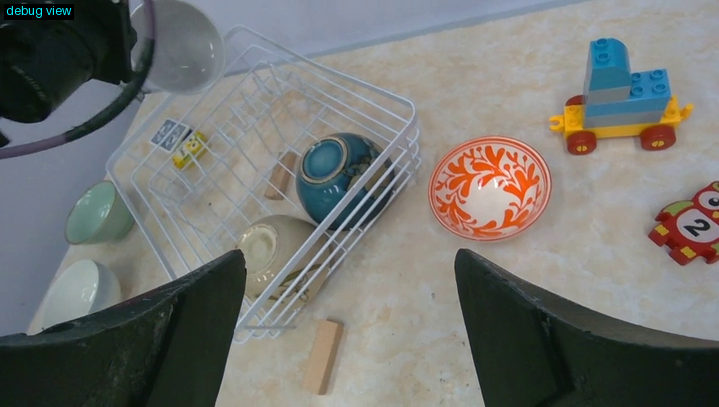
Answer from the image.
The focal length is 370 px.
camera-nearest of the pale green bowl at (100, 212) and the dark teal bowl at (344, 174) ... dark teal bowl
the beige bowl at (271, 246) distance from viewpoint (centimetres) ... 39.5
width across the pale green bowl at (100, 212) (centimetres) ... 11.2
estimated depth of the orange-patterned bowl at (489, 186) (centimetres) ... 40.1
